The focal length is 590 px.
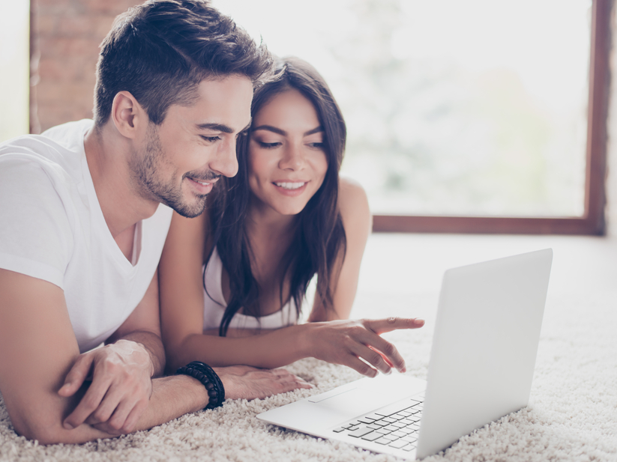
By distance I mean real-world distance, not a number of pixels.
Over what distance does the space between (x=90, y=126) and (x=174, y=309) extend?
1.54ft

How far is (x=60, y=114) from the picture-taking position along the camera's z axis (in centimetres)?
370

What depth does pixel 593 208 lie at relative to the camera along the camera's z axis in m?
4.27

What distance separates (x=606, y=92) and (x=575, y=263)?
5.59 ft

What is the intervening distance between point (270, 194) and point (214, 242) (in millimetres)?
193

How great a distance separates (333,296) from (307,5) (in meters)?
4.03

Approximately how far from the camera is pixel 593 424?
1.11 meters

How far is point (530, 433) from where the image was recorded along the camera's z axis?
3.43 feet

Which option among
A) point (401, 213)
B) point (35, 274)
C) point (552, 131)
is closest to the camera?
point (35, 274)

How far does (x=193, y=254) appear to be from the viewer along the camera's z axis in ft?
4.88

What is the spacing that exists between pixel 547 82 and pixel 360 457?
17.4 feet

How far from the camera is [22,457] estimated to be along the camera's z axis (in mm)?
888

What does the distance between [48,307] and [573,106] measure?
20.4 feet

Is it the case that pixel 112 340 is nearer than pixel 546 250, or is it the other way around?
pixel 546 250

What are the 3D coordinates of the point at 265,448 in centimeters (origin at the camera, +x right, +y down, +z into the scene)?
(-7, 35, 95)

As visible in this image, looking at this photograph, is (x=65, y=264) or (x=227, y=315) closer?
(x=65, y=264)

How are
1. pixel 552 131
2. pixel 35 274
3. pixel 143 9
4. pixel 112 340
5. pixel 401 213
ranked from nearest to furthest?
pixel 35 274, pixel 143 9, pixel 112 340, pixel 401 213, pixel 552 131

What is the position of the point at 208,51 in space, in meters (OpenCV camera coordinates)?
(-0.20, -0.35, 1.16)

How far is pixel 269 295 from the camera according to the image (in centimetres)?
169

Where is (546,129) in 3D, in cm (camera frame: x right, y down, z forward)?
(255, -109, 644)

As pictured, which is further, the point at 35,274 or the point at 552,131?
the point at 552,131

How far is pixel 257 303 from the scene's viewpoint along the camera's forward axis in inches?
64.8

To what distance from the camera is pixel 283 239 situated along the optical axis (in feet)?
5.69
